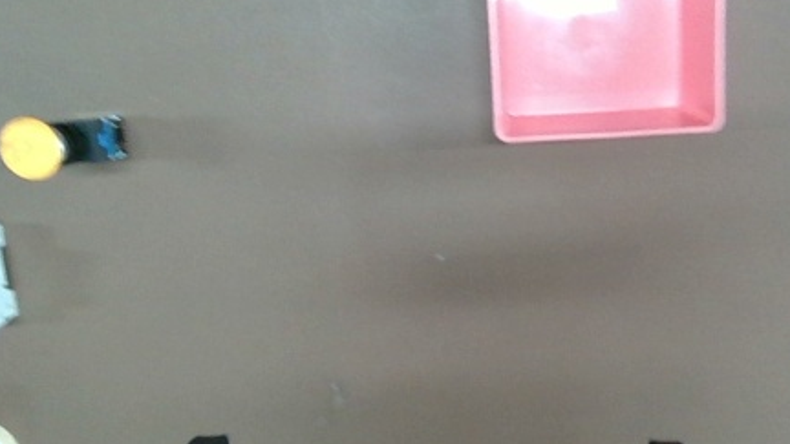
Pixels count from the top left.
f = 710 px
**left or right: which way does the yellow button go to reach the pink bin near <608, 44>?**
right

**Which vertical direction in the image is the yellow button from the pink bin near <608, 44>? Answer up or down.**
down

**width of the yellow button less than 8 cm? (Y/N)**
Y

